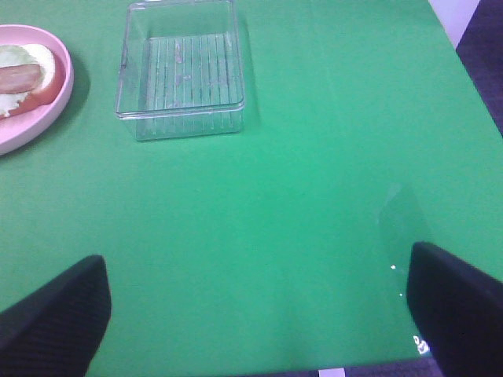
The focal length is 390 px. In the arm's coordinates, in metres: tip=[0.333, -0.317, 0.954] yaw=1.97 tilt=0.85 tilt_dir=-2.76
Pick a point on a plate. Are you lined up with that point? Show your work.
Plate: pixel (20, 129)
Where the gripper would land if lowered vertically: (239, 342)
Offset right in the picture ≈ -0.240 m
Offset up in the picture ≈ 0.219 m
Picture right, in the arm's axes = (cos(yaw), sin(yaw)) = (cos(1.97), sin(1.97)) = (-0.389, 0.921)
Picture up, in the arm's axes = (-sin(yaw), cos(yaw)) = (-0.921, -0.389)
Move = offset right · picture right + offset up · picture up = -0.240 · (-0.389, 0.921) + 0.219 · (-0.921, -0.389) = (-0.108, -0.306) m
Target = tip + move = (0.333, -0.317) + (-0.108, -0.306) = (0.225, -0.623) m
Length of the move = √((-0.108)² + (-0.306)²) = 0.324 m
Lined up (within 0.02 m)? 0.324 ≥ 0.02, so no
